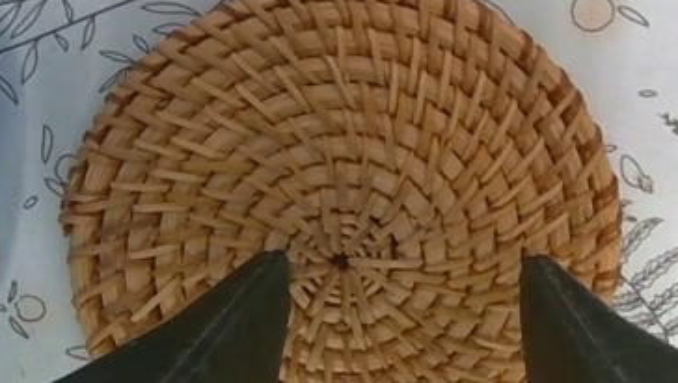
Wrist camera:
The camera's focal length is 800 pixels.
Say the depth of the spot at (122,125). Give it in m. Roughly 0.152 m from the viewpoint.
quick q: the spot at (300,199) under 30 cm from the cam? Yep
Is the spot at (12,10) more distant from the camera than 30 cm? Nope
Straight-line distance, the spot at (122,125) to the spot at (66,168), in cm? Roughly 1.5 cm in a straight line.
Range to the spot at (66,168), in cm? Its depth is about 15.7 cm.
